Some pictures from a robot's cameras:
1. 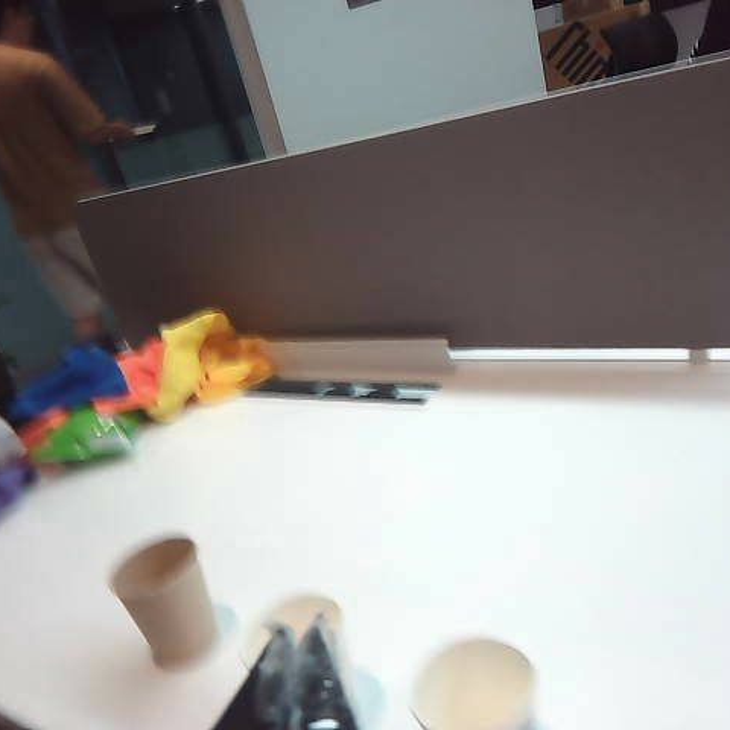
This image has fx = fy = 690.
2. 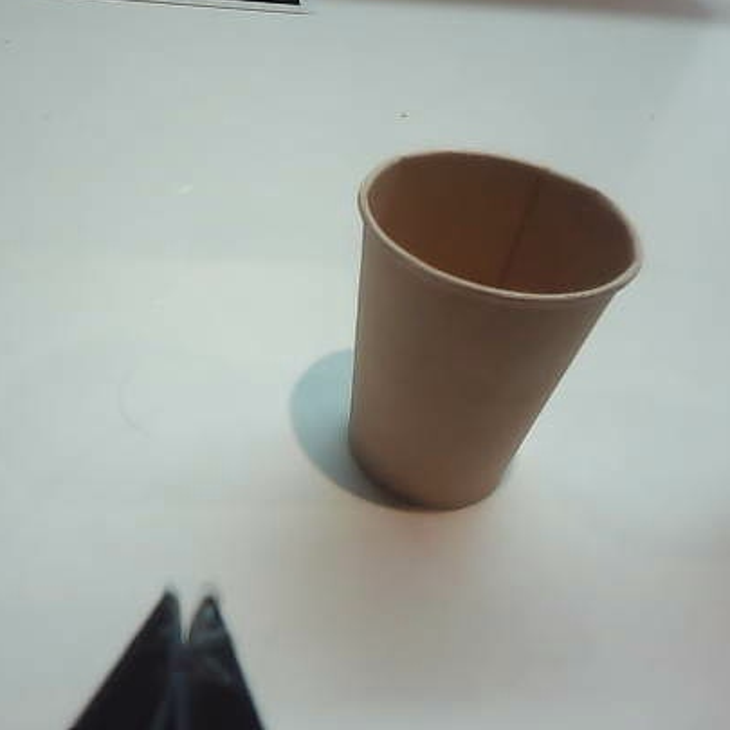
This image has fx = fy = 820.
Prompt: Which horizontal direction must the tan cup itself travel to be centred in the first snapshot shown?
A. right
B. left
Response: A.

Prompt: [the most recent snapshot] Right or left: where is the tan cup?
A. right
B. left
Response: A.

